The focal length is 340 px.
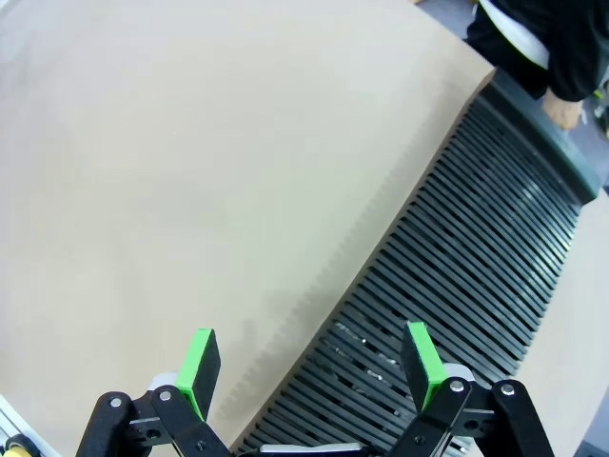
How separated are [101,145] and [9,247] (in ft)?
0.424

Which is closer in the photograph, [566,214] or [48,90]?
[48,90]

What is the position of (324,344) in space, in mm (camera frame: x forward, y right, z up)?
(238, 14, -78)

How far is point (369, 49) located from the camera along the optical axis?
0.305 m

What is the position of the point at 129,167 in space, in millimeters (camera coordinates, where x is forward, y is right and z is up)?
(255, -145, 57)

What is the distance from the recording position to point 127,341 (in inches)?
9.27

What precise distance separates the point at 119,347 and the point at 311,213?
18.8 centimetres

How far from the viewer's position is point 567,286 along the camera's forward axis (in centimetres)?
28.8

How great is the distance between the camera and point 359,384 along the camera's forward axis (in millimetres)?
235

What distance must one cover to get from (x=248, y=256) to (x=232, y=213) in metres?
0.036

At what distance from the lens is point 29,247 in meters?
0.231

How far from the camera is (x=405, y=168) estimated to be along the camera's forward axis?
0.289 meters

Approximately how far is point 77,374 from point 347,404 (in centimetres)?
22.0

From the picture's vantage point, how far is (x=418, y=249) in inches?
10.16

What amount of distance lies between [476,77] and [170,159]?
1.077 ft

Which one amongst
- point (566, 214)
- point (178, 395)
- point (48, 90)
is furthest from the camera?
point (566, 214)

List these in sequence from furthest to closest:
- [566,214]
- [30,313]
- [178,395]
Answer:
[566,214], [30,313], [178,395]

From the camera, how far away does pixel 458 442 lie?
23.8cm

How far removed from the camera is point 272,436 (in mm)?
221

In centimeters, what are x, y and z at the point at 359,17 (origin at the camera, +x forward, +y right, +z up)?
(31.1, 5.8, 23.2)

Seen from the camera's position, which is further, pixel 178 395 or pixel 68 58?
pixel 68 58

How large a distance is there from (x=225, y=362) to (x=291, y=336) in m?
0.055

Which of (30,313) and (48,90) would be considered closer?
(30,313)
